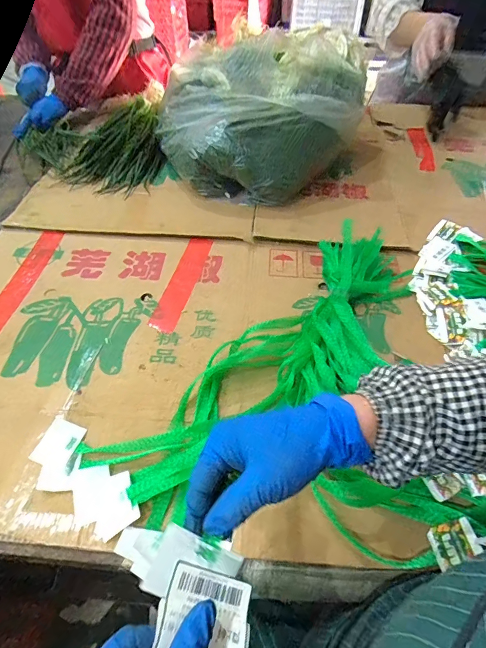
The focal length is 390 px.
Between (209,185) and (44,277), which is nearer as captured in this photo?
(44,277)

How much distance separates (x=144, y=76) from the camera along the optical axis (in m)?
1.129

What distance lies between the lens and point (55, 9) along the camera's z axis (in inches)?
39.83

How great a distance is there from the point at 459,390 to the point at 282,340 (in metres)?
0.276

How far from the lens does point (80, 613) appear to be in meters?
1.042

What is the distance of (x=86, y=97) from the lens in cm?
101.2

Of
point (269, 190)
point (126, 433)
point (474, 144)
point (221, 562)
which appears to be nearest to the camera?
point (221, 562)

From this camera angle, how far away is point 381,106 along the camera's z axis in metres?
1.086

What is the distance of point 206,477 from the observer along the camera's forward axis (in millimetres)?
275

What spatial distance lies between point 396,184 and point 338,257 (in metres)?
0.327

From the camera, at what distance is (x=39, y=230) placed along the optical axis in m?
0.739

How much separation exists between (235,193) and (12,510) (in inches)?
25.00

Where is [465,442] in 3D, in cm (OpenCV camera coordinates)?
(16.0, 8.6, 28.0)

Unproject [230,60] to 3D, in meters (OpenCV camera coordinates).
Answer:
(-0.026, -0.543, 0.799)

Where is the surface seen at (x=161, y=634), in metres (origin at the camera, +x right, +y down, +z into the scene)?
(-0.047, 0.177, 0.222)

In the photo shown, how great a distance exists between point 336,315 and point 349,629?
1.128ft

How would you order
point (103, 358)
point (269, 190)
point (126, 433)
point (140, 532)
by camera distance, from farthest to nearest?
point (269, 190) > point (103, 358) > point (126, 433) > point (140, 532)

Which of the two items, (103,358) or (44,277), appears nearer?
(103,358)

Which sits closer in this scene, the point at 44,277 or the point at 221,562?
the point at 221,562

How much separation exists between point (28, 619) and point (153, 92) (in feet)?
4.474

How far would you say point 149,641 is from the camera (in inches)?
8.62

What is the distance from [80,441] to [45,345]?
0.179 m

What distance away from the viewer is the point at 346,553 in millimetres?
396
